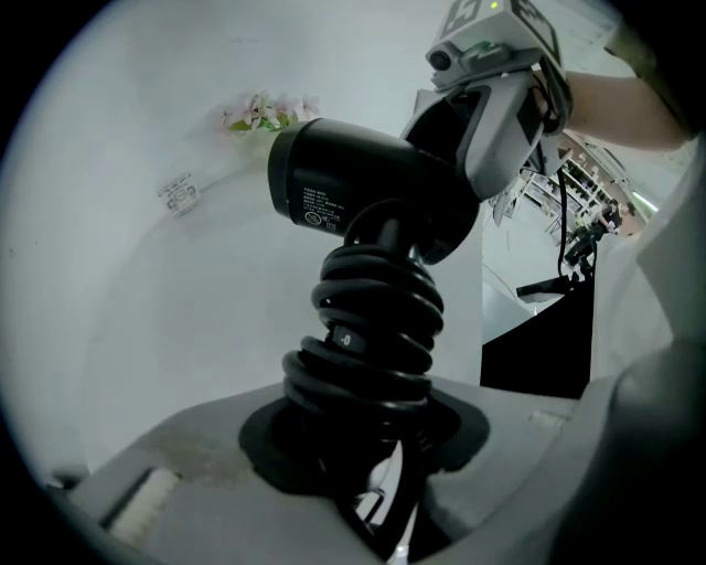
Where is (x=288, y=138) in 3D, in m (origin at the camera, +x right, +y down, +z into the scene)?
(-0.034, -0.074, 0.064)

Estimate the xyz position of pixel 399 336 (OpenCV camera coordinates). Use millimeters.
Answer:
(18, 21, 66)

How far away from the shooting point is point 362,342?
68mm

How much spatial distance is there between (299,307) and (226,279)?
0.094 meters

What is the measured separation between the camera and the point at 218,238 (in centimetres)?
18.6

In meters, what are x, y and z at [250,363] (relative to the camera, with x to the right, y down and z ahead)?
(-0.089, 0.067, 0.120)

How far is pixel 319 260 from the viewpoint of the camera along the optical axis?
0.181 metres

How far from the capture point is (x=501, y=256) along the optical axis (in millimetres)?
1168

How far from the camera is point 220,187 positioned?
9.94 inches

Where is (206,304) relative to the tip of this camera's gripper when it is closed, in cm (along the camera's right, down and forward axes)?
(-16.4, -3.3, 3.0)

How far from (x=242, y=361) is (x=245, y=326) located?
0.033 m

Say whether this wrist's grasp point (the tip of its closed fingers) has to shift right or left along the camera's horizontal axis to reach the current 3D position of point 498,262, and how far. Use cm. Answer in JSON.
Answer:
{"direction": "right", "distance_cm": 118.4}

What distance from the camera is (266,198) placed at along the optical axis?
23.6 cm

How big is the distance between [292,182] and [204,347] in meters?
0.160

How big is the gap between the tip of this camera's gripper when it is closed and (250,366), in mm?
98

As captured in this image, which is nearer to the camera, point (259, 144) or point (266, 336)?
point (266, 336)

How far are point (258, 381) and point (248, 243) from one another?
0.525ft

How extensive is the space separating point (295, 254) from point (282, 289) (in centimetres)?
4.6

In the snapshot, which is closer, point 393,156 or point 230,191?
point 393,156

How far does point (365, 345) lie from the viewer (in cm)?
6.7

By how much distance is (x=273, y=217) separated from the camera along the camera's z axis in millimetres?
210

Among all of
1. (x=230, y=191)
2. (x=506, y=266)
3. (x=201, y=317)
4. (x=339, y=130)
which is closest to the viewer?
(x=339, y=130)

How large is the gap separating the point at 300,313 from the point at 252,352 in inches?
2.19

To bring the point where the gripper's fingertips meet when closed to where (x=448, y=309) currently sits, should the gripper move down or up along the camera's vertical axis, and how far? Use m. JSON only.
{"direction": "up", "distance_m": 0.028}

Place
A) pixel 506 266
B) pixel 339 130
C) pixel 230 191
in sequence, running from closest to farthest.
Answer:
1. pixel 339 130
2. pixel 230 191
3. pixel 506 266

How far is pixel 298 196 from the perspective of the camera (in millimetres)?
82
